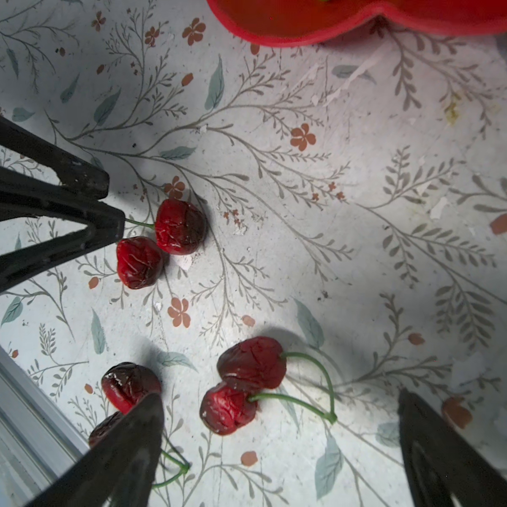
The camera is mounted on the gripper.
Question: What's the planar correction from the current tool axis to the red scalloped fruit bowl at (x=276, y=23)? In inches, please.
Answer: 0.0 in left, 4.4 in up

Question: How far ahead of the fingertips is the red scalloped fruit bowl, measured along the gripper's pointing direction? In inches, please.
Answer: about 3.3 in

